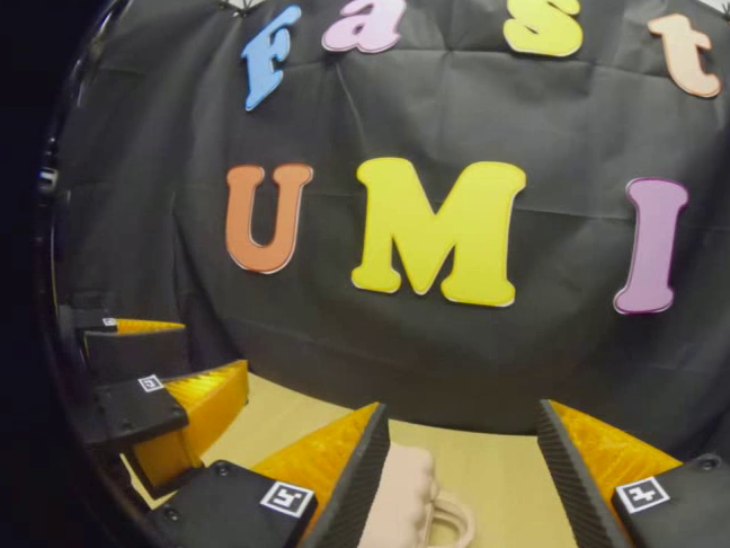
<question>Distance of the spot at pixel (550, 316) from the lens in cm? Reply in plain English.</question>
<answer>The camera sees the spot at pixel (550, 316) at a depth of 68 cm.</answer>
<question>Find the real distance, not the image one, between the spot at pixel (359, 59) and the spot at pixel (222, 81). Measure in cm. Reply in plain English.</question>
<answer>The actual distance between the spot at pixel (359, 59) and the spot at pixel (222, 81) is close to 52 cm.</answer>
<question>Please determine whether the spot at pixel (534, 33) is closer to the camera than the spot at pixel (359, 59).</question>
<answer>Yes</answer>
